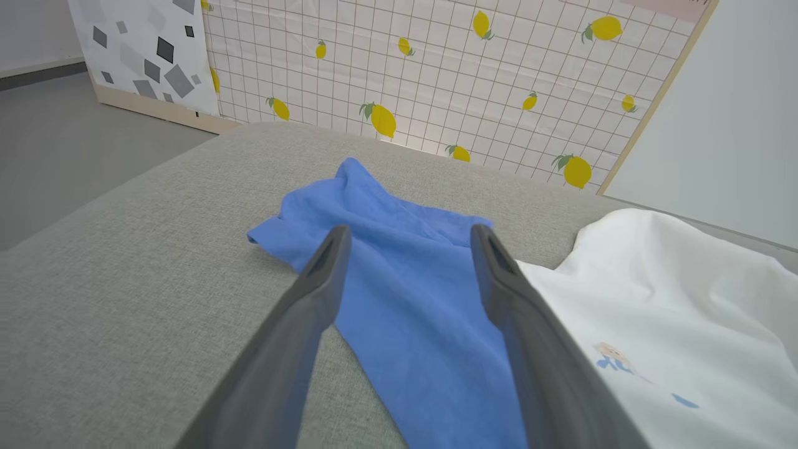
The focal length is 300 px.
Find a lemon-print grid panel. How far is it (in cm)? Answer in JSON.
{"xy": [437, 75], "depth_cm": 80.9}
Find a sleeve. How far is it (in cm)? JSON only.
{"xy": [399, 249], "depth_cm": 21.3}
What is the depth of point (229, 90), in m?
0.966
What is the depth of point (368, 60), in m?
0.825
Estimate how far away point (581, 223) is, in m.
0.319
